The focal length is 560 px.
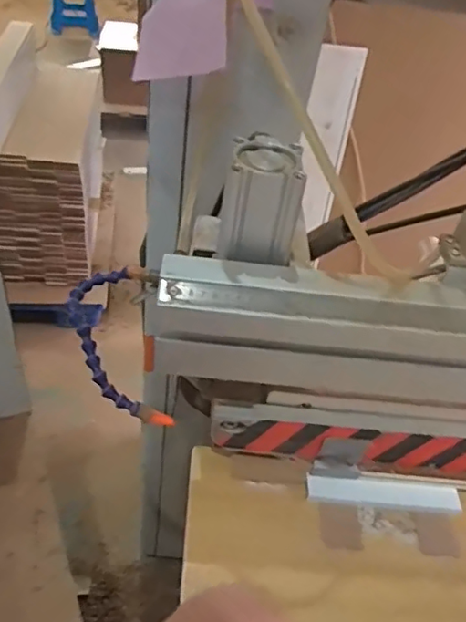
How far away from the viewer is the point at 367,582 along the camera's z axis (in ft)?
1.783

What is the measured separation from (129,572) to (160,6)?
1.277m

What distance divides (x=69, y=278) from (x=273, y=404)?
1.579 meters

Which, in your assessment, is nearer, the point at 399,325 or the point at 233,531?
the point at 399,325

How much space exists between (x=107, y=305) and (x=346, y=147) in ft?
3.273

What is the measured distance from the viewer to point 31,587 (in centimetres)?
87.3

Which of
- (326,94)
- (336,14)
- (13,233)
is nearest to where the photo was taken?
(336,14)

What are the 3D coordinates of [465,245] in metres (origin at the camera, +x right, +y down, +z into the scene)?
(0.200, -0.055, 0.497)

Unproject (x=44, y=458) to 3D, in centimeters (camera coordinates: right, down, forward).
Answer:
(-60.0, 46.8, 174.4)

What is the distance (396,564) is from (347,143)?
141.2 cm

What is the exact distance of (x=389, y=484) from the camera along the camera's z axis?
0.612m

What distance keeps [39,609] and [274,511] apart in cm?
52.7

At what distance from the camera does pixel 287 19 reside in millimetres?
614

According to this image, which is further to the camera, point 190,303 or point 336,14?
point 336,14

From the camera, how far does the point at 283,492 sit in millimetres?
599

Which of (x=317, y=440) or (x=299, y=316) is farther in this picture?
(x=317, y=440)

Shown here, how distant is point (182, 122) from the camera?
27.24 inches

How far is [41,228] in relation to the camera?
1.899 m

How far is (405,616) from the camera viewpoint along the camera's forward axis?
524 mm

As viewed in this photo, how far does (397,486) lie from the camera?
0.612 metres

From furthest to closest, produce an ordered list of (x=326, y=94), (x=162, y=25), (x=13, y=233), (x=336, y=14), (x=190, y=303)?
(x=13, y=233) > (x=326, y=94) > (x=336, y=14) > (x=162, y=25) > (x=190, y=303)

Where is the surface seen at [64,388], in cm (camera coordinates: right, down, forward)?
(-56.0, 26.0, 184.0)

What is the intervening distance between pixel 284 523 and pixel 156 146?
483 mm
